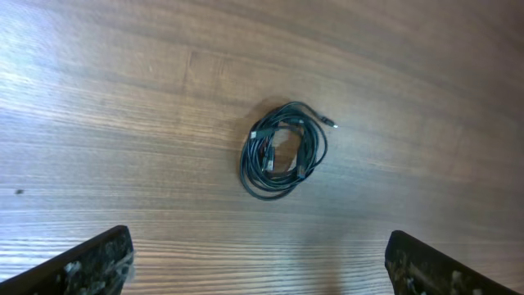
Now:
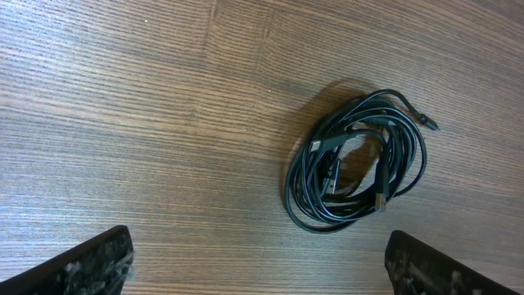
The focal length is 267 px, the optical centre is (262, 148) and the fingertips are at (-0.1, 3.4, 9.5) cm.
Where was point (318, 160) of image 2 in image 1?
[257, 145]
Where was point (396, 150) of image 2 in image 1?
[308, 139]
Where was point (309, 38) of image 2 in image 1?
[246, 74]
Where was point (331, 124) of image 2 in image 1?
[263, 123]
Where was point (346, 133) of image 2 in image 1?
[272, 127]
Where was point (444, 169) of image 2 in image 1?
[347, 153]
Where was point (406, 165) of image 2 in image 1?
[314, 147]
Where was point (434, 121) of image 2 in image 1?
[332, 121]
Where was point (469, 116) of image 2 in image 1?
[356, 118]
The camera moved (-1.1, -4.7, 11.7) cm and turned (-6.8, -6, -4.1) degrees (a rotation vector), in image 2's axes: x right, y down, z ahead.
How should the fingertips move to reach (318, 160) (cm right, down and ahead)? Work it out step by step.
In image 1: (257, 145)
Lens distortion: small
Without the rotation = (257, 145) rotated by (6.8, 6, 4.1) degrees = (286, 114)
Disparity in y = 114 − 160 = -46 px
Pixels from centre = 114 − 148 = -34 px
Depth = (focal length × move down − pixels from centre × move ahead) / disparity = (267 × (-4.7) − (-34) × 11.7) / (-46) = (-1254.9 − (-397.8)) / (-46) = -857.1 / (-46) = 18.6 cm
Right of the camera = (x − centre x) × depth / focal length = (318 − 262) × 18.6 / 267 = 3.9 cm
Down from the camera = (y − centre y) × depth / focal length = (160 − 148) × 18.6 / 267 = 0.8 cm
Offset = (right, down, depth) − fingertips = (3.9, 0.8, 18.6) − (-0.1, 3.4, 9.5) = (4.0, -2.6, 9.1) cm
Would closing now pinch that exact spot? no
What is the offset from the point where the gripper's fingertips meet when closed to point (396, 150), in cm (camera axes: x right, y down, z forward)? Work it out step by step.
In image 1: (308, 139)
Lens distortion: small
Without the rotation = (308, 139) rotated by (6.8, 6, 4.1) degrees = (340, 111)
Disparity in x = 340 − 396 = -56 px
Pixels from centre = 340 − 262 = 78 px
Depth = (focal length × move right − pixels from centre × move ahead) / disparity = (267 × (-1.1) − 78 × 11.7) / (-56) = (-293.7 − 912.6) / (-56) = -1206.3 / (-56) = 21.5 cm
Right of the camera ≈ 10.9 cm
Down from the camera ≈ 0.2 cm
Offset = (right, down, depth) − fingertips = (10.9, 0.2, 21.5) − (-0.1, 3.4, 9.5) = (11.0, -3.2, 12.0) cm
Would closing now pinch that exact spot? no
